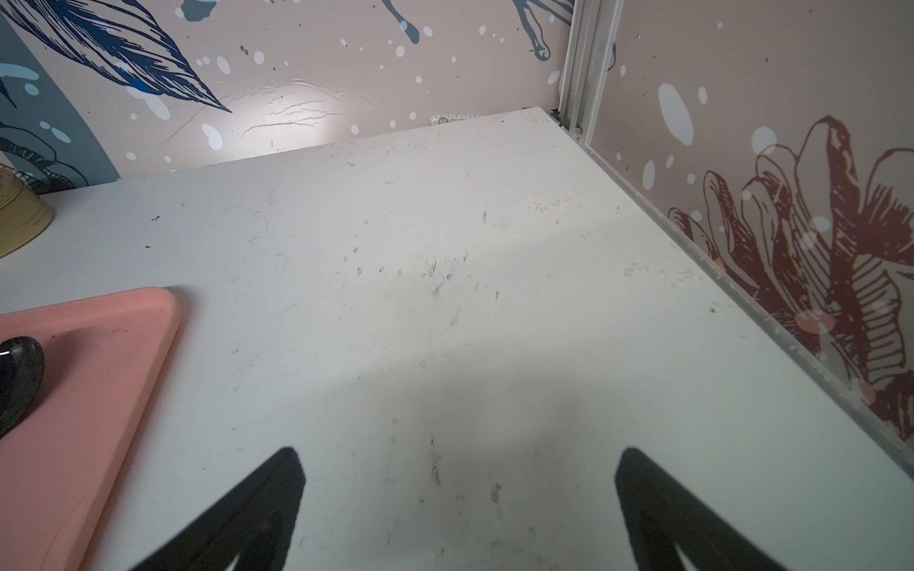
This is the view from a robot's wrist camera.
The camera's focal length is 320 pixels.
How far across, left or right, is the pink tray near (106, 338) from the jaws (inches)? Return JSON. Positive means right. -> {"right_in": -9.8}
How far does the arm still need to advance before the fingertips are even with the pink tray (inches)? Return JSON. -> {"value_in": 4.7}
